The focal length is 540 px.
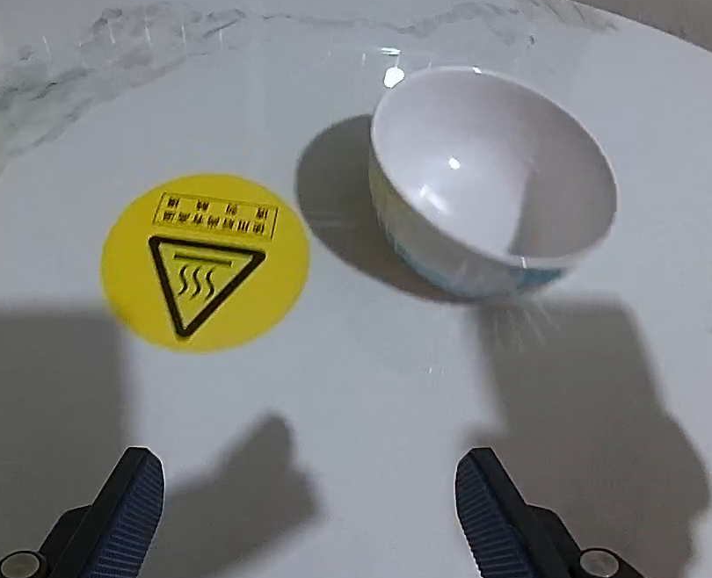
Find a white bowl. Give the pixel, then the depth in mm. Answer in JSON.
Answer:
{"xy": [493, 194], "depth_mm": 291}

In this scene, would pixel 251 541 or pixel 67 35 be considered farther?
pixel 67 35

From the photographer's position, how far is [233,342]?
0.227m

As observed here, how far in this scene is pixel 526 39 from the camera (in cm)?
38.9

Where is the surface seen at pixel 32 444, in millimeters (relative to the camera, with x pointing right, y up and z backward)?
(-134, -64, -189)

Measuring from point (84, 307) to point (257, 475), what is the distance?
0.109 metres

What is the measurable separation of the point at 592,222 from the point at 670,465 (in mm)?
128

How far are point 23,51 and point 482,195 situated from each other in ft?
1.070

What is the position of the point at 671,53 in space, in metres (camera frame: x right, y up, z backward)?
(0.323, 0.240, -0.444)

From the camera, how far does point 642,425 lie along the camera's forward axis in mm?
238

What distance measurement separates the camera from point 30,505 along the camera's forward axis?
0.176 meters

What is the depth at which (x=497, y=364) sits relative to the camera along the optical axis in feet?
0.792

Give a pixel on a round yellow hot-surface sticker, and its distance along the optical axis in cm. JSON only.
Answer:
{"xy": [206, 261], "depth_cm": 24.4}

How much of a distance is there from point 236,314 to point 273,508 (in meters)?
0.086

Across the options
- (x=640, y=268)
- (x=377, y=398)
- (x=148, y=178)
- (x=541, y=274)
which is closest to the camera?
(x=541, y=274)

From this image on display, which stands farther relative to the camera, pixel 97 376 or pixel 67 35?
pixel 67 35

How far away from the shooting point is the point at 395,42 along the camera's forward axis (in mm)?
353

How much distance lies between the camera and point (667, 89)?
402 millimetres

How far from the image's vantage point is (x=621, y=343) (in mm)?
259
